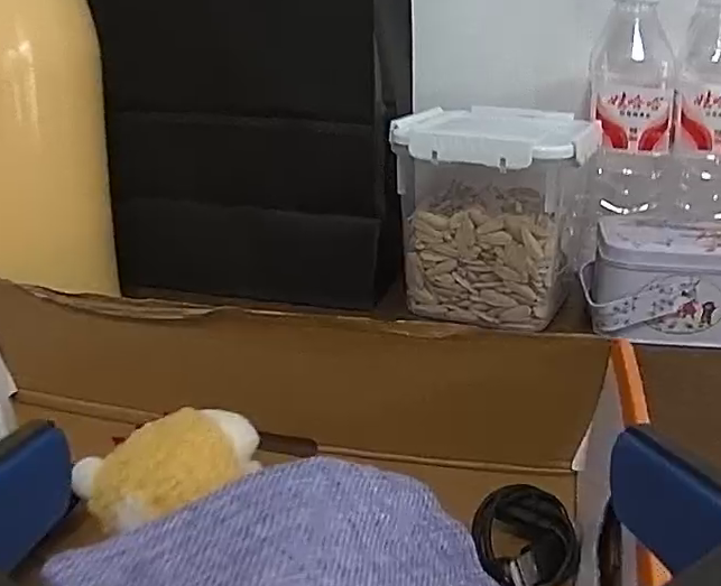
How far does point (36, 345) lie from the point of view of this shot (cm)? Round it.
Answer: 41
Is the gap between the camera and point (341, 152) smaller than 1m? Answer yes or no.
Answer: Yes.
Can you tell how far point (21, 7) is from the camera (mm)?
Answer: 433
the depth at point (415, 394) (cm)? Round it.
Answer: 37
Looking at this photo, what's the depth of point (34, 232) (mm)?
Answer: 471
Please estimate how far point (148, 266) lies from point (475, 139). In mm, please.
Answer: 261
